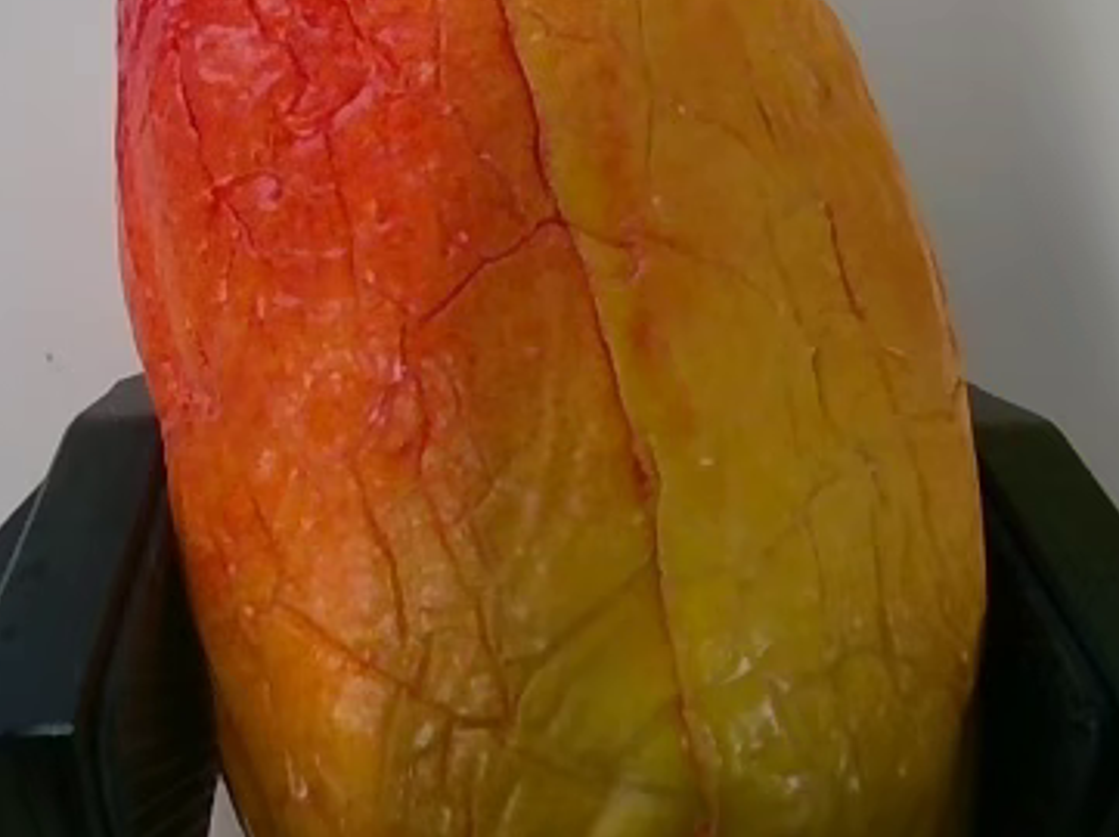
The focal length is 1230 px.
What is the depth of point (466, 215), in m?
0.061
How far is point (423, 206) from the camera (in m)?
0.061
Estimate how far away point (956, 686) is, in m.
0.063
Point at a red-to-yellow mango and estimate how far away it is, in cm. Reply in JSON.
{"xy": [547, 333], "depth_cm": 5.9}
